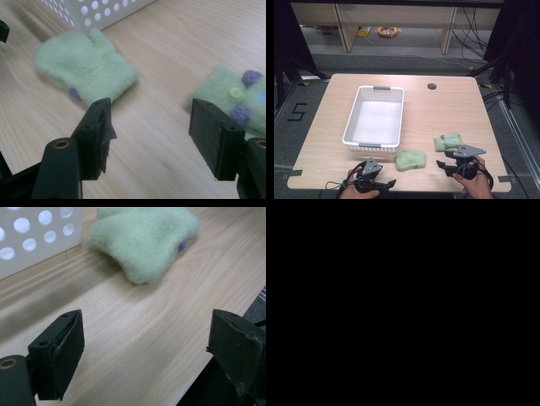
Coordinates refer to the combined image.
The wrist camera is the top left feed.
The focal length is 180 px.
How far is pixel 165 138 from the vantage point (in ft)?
0.503

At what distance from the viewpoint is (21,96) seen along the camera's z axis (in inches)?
7.58

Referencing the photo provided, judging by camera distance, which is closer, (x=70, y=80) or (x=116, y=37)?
(x=70, y=80)

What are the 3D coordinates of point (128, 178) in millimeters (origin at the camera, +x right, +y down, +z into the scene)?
(-3, 61, 138)

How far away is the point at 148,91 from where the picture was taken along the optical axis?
18.3 centimetres

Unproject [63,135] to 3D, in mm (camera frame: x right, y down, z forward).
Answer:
(-63, 33, 164)

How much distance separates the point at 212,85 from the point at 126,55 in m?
0.102

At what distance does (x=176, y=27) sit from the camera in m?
0.237

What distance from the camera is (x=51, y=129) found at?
0.168 metres

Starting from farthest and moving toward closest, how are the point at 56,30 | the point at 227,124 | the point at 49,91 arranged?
1. the point at 56,30
2. the point at 49,91
3. the point at 227,124

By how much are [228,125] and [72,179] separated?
59 mm

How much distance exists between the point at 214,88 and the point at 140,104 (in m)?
0.071

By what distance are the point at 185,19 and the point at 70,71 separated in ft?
0.559

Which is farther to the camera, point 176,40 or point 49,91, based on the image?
point 176,40

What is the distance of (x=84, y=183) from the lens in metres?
0.139

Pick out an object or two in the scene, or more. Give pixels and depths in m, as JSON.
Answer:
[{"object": "plain mitten", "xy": [85, 70], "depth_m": 0.177}]

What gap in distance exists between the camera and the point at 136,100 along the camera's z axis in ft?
0.584

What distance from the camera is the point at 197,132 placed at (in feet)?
0.299
